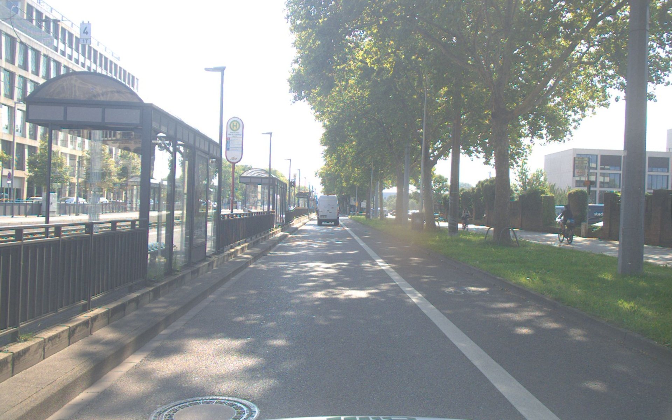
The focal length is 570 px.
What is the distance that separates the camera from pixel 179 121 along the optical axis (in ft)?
32.1

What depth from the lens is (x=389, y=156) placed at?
189 ft

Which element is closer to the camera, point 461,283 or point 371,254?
point 461,283

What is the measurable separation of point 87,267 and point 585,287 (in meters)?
8.34

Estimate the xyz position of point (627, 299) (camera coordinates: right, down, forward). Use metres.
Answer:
(4.41, 1.36, 8.72)

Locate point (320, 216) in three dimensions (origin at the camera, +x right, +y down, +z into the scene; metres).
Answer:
(-1.84, 0.83, 50.19)

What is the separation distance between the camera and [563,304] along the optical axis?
332 inches

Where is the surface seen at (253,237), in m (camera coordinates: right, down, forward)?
(-3.17, 1.06, 20.42)

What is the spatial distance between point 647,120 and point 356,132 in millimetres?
27946

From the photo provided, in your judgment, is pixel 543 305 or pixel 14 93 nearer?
pixel 543 305

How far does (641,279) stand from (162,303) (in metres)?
9.27

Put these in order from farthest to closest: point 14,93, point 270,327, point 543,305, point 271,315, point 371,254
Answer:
point 14,93 → point 371,254 → point 543,305 → point 271,315 → point 270,327

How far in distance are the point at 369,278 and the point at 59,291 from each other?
747 cm

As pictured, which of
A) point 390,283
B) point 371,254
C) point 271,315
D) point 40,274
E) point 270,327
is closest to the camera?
point 40,274

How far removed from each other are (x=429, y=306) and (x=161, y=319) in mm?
3962

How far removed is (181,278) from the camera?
963 cm

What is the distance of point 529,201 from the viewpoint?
1721 inches

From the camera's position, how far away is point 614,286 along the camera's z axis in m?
10.5

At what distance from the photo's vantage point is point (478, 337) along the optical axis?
6.68 meters

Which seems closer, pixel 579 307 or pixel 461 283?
pixel 579 307

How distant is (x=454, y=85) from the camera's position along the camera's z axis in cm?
2595

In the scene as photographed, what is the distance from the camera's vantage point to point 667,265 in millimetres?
15269

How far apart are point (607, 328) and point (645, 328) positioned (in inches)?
21.0
